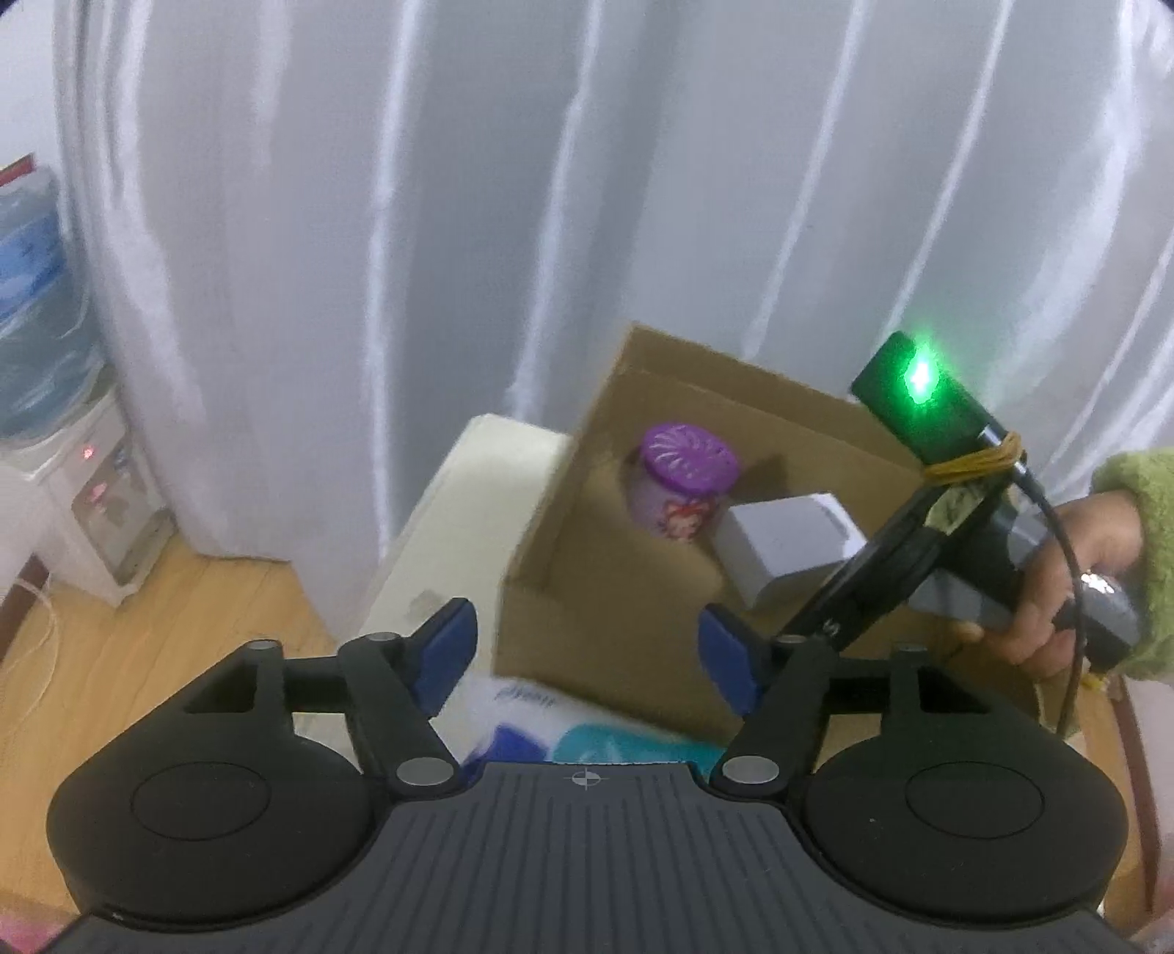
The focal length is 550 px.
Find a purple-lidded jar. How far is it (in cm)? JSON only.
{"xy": [682, 475], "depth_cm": 34.4}
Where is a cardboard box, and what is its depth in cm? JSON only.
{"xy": [593, 641], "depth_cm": 19.1}
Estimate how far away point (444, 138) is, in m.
0.375
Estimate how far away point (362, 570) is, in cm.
66.6
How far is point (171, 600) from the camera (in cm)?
76.8
